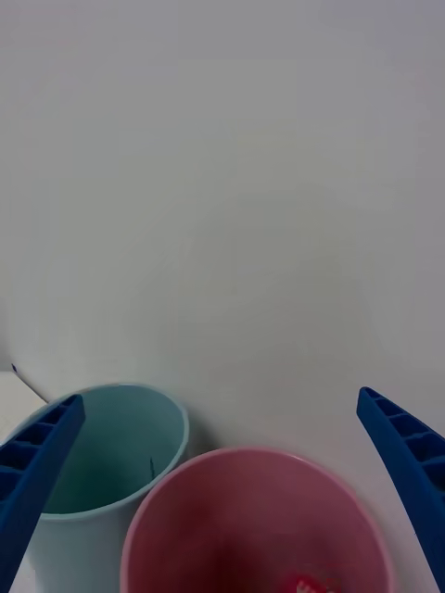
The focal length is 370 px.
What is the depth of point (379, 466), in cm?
25.1
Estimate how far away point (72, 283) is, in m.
0.496
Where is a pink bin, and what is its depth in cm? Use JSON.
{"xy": [222, 520], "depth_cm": 31.1}
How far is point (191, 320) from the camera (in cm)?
34.2
